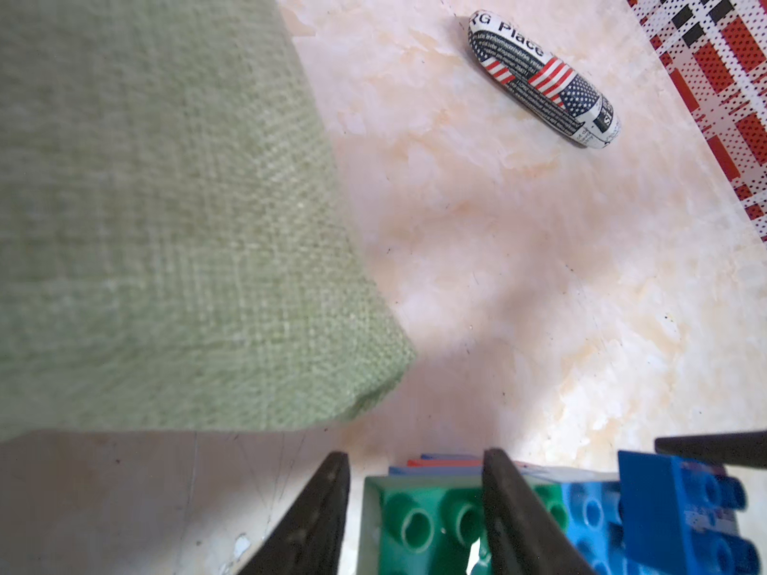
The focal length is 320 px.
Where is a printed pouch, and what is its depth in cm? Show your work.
Location: (542, 74)
Edge pixels: (469, 24), (613, 139)
Size in pixels = √((613 − 469)² + (139 − 24)²) = 184 px
Actual size ≈ 15.2 cm
Depth = focal length × actual size ÷ size in pixels = 320 × 15.2 ÷ 184 = 26.4 cm
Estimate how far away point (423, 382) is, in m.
0.182
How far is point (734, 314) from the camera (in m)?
0.333
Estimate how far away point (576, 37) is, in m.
0.369
